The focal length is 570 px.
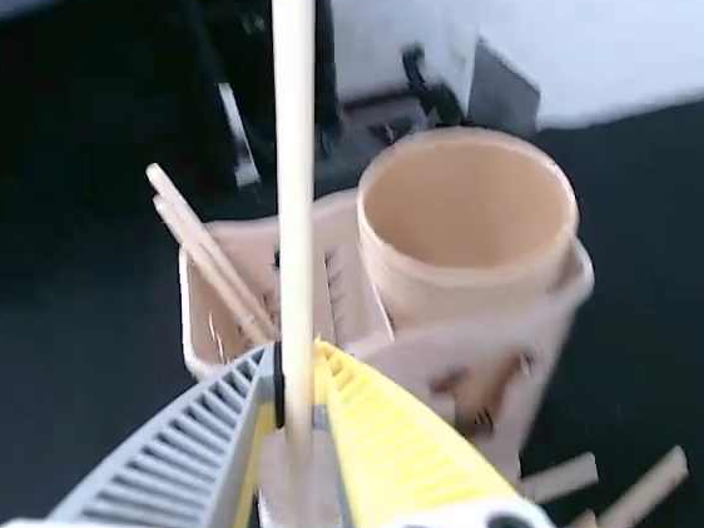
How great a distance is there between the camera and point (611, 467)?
12.89 inches

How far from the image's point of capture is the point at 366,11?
1608 millimetres

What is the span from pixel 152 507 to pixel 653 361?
1.220ft

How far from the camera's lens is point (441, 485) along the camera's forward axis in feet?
0.278

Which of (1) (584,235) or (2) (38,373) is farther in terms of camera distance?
(1) (584,235)

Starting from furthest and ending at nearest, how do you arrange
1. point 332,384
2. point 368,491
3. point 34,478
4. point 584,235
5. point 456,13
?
point 456,13 → point 584,235 → point 34,478 → point 332,384 → point 368,491

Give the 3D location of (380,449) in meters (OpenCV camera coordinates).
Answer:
(0.005, 0.030, 0.093)

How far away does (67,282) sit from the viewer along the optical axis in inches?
17.80

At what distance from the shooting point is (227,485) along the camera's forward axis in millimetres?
86

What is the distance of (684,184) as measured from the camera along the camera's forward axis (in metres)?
0.504

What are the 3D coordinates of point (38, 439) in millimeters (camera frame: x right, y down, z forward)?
(-197, 110, 351)

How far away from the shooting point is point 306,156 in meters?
0.105

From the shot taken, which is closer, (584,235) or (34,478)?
(34,478)

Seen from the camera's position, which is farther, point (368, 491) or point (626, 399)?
point (626, 399)

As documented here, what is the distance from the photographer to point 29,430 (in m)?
0.356

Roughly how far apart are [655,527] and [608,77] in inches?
35.06

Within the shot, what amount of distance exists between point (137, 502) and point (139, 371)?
0.331 meters

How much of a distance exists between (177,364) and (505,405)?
8.90 inches

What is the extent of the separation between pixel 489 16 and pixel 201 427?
1375mm

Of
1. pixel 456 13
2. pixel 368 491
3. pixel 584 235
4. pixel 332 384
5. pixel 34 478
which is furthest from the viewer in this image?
pixel 456 13

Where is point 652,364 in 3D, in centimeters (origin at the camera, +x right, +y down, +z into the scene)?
(19.0, 6.3, 37.5)

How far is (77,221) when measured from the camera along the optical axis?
1.711 ft

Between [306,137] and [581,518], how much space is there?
0.287 m
